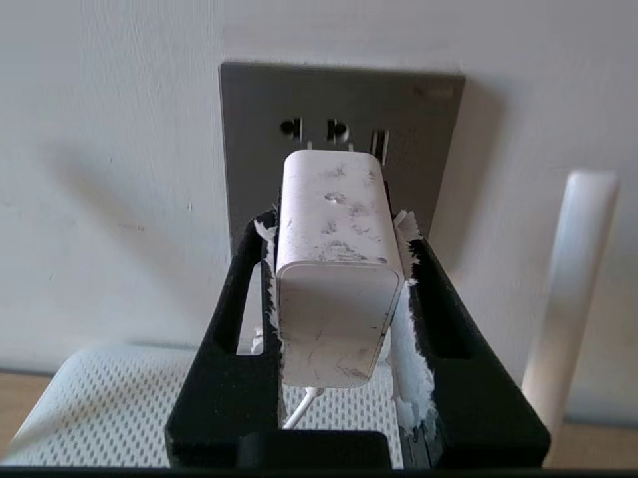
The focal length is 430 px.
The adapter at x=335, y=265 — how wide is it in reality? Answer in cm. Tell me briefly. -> About 2.9 cm.
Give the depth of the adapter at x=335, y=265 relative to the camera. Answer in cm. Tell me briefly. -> Approximately 9.6 cm.
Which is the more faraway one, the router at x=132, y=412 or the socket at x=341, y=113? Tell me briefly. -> Probably the router.
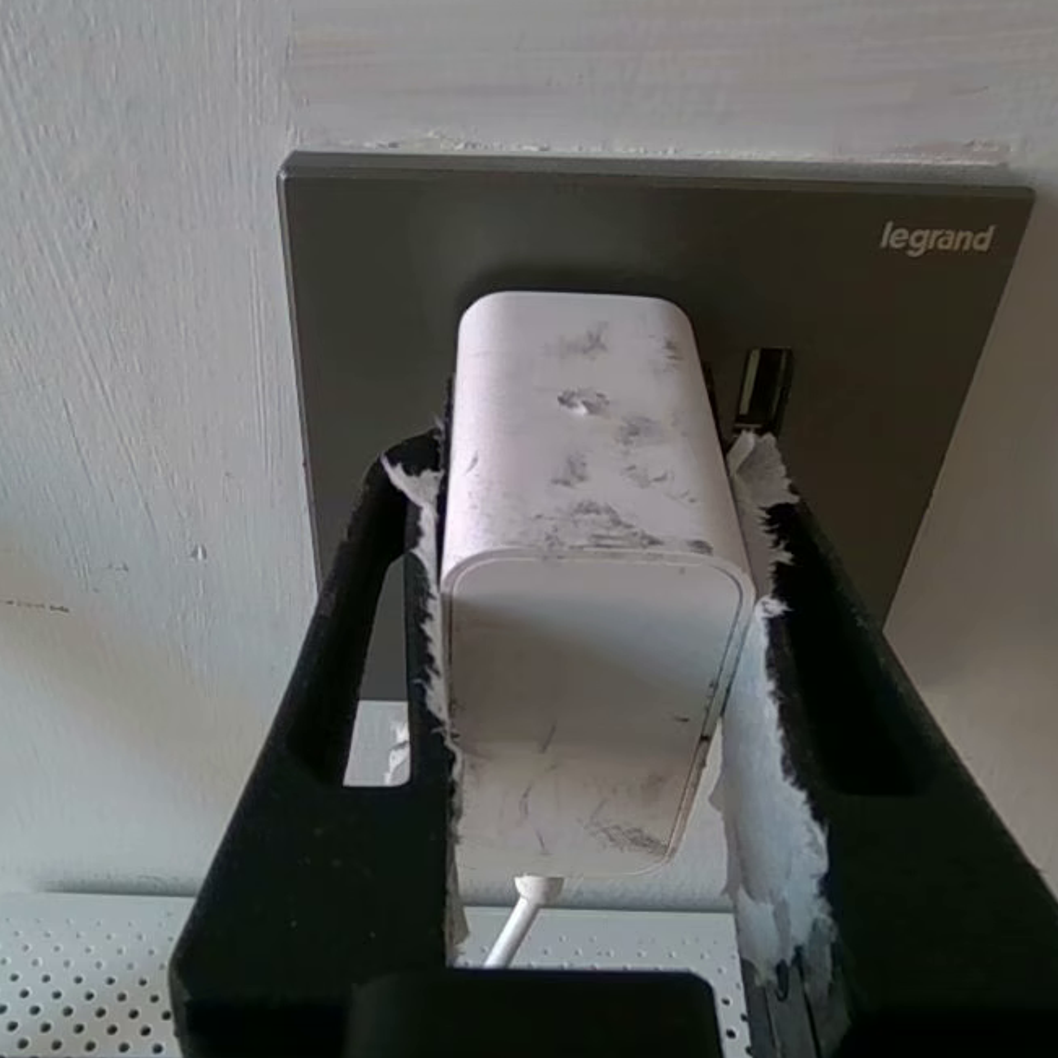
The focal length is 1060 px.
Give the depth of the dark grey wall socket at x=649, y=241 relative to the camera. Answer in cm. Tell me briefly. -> Approximately 13.4 cm.
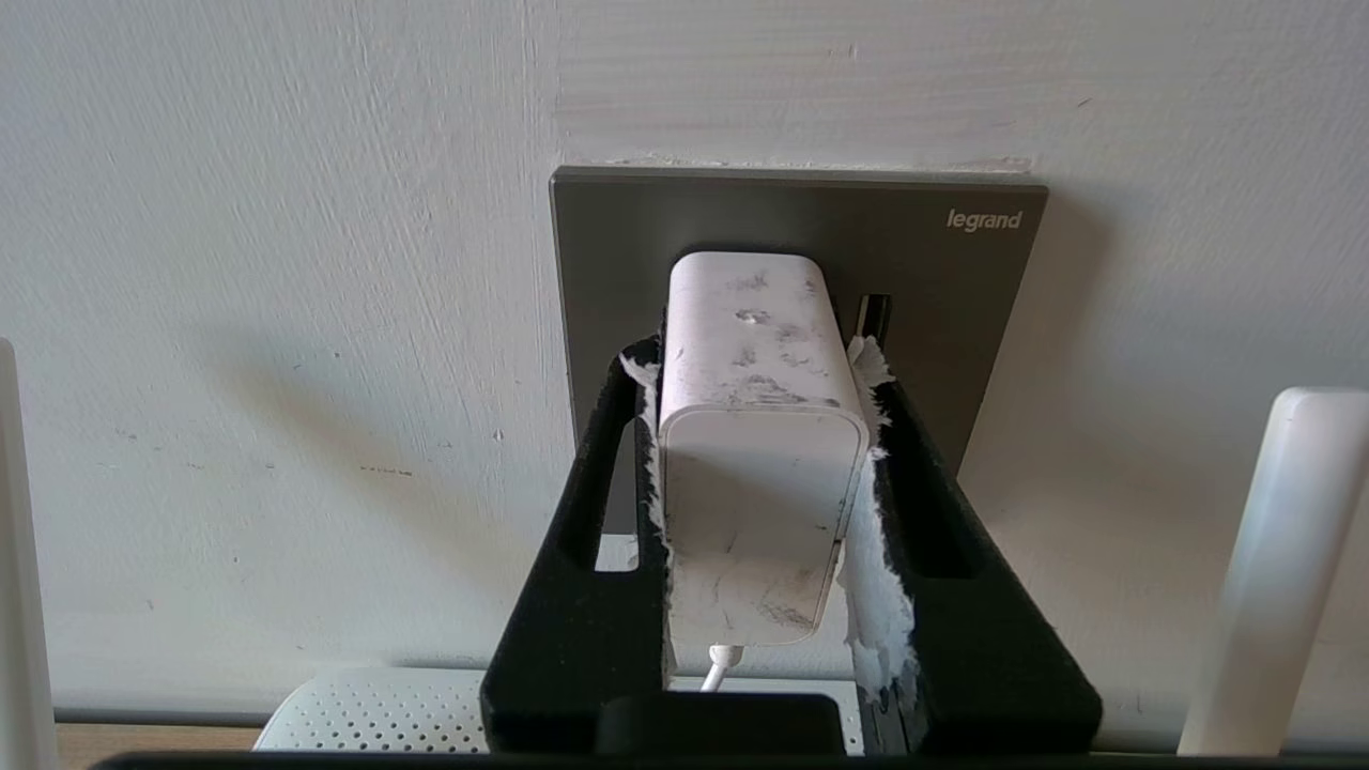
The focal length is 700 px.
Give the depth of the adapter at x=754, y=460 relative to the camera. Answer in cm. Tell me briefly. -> Approximately 10.0 cm.
